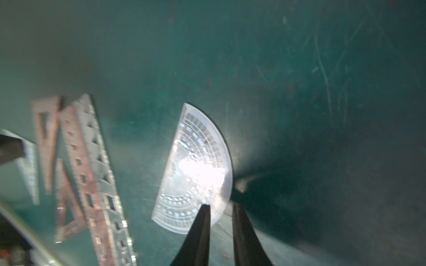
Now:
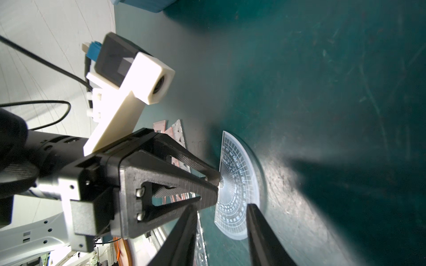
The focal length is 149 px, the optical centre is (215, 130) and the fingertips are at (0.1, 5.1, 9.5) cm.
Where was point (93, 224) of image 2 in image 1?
out of view
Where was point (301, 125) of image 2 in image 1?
[260, 96]
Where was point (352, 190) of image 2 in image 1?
[303, 155]
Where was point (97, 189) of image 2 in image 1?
out of view
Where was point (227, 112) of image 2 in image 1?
[169, 83]
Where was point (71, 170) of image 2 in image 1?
out of view
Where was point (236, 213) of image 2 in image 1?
[192, 205]
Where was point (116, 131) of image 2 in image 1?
out of view
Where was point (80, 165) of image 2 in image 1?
out of view
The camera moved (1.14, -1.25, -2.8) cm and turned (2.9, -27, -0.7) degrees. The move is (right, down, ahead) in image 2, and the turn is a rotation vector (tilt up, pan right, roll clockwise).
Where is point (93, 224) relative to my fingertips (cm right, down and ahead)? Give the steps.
Same point in image 1: out of view, so can't triangulate
Depth by eye ≈ 9.7 cm
Right of the camera ≈ -8.0 cm
Down from the camera ≈ 5.7 cm
Offset = (right, down, depth) - fingertips = (-8.0, 5.7, 9.7) - (0.1, 5.1, 9.5) = (-8.1, 0.6, 0.2) cm
Would the fingertips close on that exact spot? no
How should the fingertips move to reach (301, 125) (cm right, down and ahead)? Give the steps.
Same point in image 1: (260, 96)
Lens distortion: small
With the camera's turn undone = (260, 96) rotated by (-2.9, 27, 0.7) degrees = (357, 96)
Parallax in x = 357 - 301 = 56 px
Pixels from centre = 357 - 215 = 142 px
Depth = (focal length × move right - pixels from centre × move ahead) / parallax = (149 × 1.14 - 142 × (-2.8)) / 56 = (169.86 - (-397.6)) / 56 = 567.46 / 56 = 10.1 cm
Right of the camera = (x - centre x) × depth / focal length = (301 - 215) × 10.1 / 149 = 5.8 cm
Down from the camera = (y - centre y) × depth / focal length = (125 - 130) × 10.1 / 149 = -0.3 cm
Offset = (right, down, depth) - fingertips = (5.8, -0.3, 10.1) - (0.1, 5.1, 9.5) = (5.7, -5.4, 0.6) cm
Would the fingertips close on that exact spot? no
